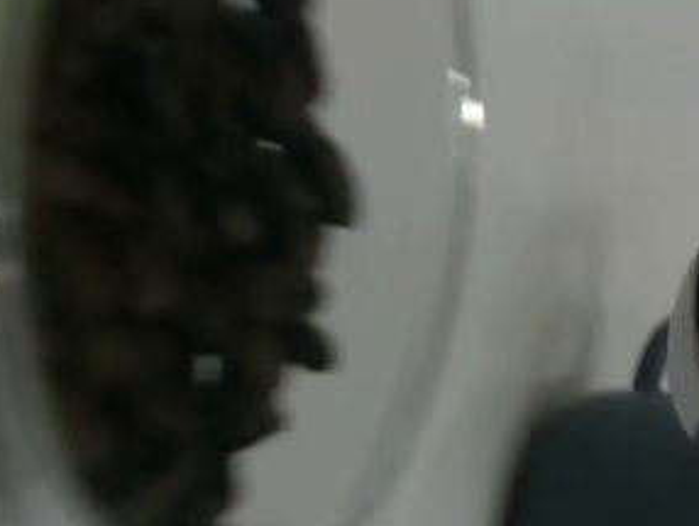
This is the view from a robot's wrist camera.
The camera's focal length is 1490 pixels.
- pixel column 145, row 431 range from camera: 147 mm.
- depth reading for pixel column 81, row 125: 138 mm.
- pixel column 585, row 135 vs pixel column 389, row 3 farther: Pixel column 585, row 135.
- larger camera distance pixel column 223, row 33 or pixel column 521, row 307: Pixel column 521, row 307.
